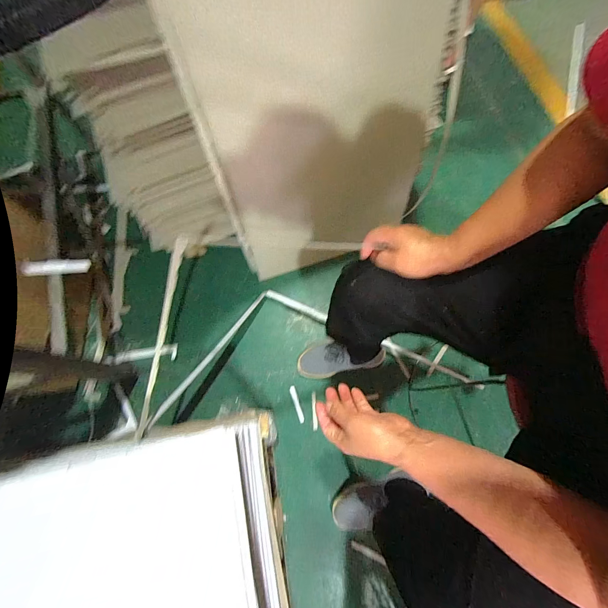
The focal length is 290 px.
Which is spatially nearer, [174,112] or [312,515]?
[174,112]

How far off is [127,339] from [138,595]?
659 millimetres

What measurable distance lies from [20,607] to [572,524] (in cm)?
115.9

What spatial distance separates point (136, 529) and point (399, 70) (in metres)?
1.42

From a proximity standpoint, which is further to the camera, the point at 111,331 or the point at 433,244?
the point at 111,331

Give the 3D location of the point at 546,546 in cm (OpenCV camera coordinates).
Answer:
(20.2, 20.3, 24.3)

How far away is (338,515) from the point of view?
2.338ft

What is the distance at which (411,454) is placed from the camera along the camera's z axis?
0.32 m

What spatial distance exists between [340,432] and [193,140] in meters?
0.58

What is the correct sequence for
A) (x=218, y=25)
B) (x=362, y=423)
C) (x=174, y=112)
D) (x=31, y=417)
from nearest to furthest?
(x=362, y=423) < (x=218, y=25) < (x=174, y=112) < (x=31, y=417)

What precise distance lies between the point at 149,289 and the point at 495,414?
108.6 cm

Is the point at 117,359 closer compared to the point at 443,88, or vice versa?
the point at 443,88

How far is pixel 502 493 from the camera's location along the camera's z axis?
0.909 feet

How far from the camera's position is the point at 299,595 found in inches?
25.63

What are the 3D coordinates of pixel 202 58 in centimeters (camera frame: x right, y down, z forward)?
(-16.1, -39.0, 46.2)

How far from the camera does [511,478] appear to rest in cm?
28.6

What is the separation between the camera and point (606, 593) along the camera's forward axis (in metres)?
0.21

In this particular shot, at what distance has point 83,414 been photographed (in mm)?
742

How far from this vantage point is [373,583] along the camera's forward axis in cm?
70.1

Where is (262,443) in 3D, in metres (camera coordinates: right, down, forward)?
(-0.095, 0.316, 0.663)

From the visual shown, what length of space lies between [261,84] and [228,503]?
3.777 ft

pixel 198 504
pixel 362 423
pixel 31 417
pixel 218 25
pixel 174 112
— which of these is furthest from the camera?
pixel 198 504

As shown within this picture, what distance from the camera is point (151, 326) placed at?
929 mm
